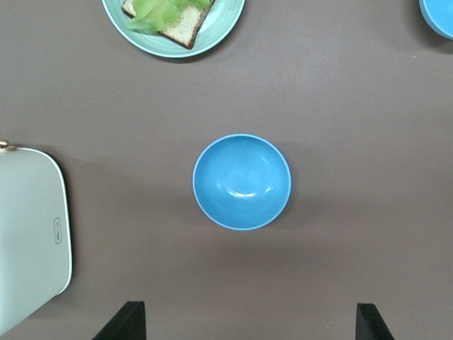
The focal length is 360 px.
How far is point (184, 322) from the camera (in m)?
0.58
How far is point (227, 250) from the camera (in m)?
0.56
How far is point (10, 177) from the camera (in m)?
0.44
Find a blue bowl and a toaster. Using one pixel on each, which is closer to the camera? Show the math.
Blue bowl: at (242, 174), depth ~ 53.1 cm
Toaster: at (23, 220), depth ~ 44.3 cm
Compare the depths: 44.3 < 53.1
Answer: toaster
